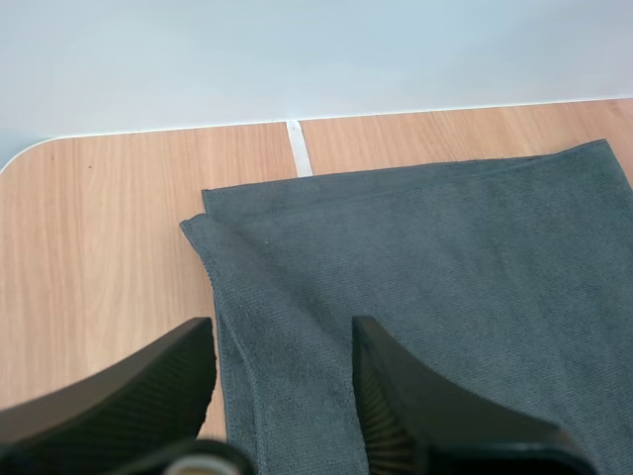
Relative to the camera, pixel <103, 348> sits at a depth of 240mm.
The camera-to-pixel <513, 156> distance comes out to 350mm.
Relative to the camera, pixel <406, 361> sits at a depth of 83mm.
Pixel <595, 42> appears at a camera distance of 303mm.
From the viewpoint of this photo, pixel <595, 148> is 364mm away.
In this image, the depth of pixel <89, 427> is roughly 63mm.
